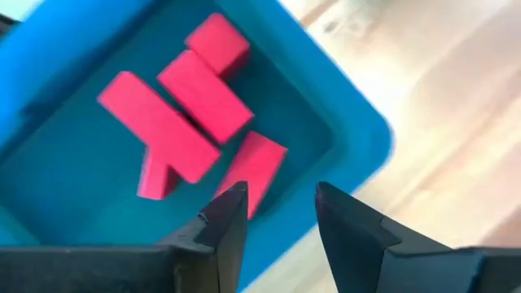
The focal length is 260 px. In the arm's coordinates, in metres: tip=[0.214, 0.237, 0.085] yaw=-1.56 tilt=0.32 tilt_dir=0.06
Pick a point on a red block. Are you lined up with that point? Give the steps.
Red block: pixel (259, 158)
Going straight down, the gripper lands at: (278, 172)
Offset right in the image ≈ -0.014 m
Offset up in the image ≈ 0.010 m
Image right, in the arm's axes = (cos(yaw), sin(yaw)) = (cos(-1.56), sin(-1.56)) = (0.011, -1.000)
Image up, in the arm's axes = (-sin(yaw), cos(yaw)) = (1.000, 0.011)
Move = offset right × image right + offset up × image up = -0.014 × (0.011, -1.000) + 0.010 × (1.000, 0.011) = (0.010, 0.014) m
Target = tip + move = (0.214, 0.237) + (0.010, 0.014) = (0.224, 0.251) m
Distance to move = √(0.010² + 0.014²) = 0.017 m
Lined up (within 0.02 m)? 0.017 < 0.02, so yes
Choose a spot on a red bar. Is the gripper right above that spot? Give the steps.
Red bar: pixel (159, 178)
Going straight down, the gripper lands at: (278, 172)
Offset right in the image ≈ -0.078 m
Offset up in the image ≈ -0.002 m
Image right, in the arm's axes = (cos(yaw), sin(yaw)) = (cos(-1.56), sin(-1.56)) = (0.011, -1.000)
Image up, in the arm's axes = (-sin(yaw), cos(yaw)) = (1.000, 0.011)
Move = offset right × image right + offset up × image up = -0.078 × (0.011, -1.000) + (-0.002) × (1.000, 0.011) = (-0.003, 0.078) m
Target = tip + move = (0.214, 0.237) + (-0.003, 0.078) = (0.211, 0.315) m
Distance to move = √((-0.003)² + 0.078²) = 0.078 m
Lined up (within 0.02 m)? 0.078 ≥ 0.02, so no
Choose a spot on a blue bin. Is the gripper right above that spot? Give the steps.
Blue bin: pixel (84, 40)
Going straight down, the gripper lands at: (278, 172)
Offset right in the image ≈ -0.127 m
Offset up in the image ≈ 0.089 m
Image right, in the arm's axes = (cos(yaw), sin(yaw)) = (cos(-1.56), sin(-1.56)) = (0.011, -1.000)
Image up, in the arm's axes = (-sin(yaw), cos(yaw)) = (1.000, 0.011)
Move = offset right × image right + offset up × image up = -0.127 × (0.011, -1.000) + 0.089 × (1.000, 0.011) = (0.088, 0.128) m
Target = tip + move = (0.214, 0.237) + (0.088, 0.128) = (0.302, 0.365) m
Distance to move = √(0.088² + 0.128²) = 0.155 m
Lined up (within 0.02 m)? 0.155 ≥ 0.02, so no
